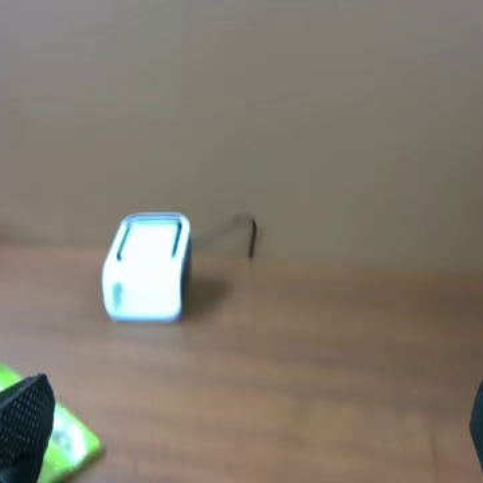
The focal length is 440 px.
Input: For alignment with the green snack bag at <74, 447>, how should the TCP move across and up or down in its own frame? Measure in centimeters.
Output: 14.1 left, then 20.2 down
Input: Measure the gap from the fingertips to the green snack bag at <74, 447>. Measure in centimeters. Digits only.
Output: 29.1
